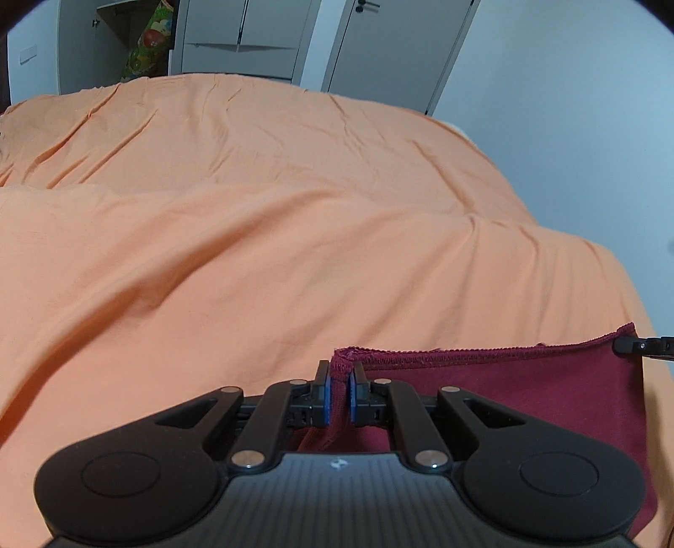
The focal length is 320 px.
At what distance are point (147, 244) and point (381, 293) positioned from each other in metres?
0.196

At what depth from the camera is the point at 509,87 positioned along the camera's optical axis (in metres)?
1.631

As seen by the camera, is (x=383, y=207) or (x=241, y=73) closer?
(x=383, y=207)

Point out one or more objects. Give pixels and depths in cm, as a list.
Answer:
- orange bedspread [252,252]: 24.7 cm
- maroon garment [505,379]: 22.8 cm

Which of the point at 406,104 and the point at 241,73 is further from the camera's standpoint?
the point at 406,104

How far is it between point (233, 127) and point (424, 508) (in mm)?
775

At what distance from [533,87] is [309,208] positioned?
2.107 metres

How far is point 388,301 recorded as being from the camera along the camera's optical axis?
0.257 m

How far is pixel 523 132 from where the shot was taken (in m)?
1.602

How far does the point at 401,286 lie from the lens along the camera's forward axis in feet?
0.884

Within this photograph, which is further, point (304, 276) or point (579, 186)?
point (579, 186)

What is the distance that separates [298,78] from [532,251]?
83.49 inches

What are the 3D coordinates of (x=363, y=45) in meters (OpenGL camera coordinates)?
(0.127, 1.702, -1.640)

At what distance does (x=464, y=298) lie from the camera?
0.284 metres

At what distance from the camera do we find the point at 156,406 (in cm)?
15.8

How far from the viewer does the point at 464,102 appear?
2016 millimetres

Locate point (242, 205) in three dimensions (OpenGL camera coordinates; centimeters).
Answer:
(-9.1, 8.0, -26.3)

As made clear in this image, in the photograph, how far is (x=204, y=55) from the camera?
4.897 ft
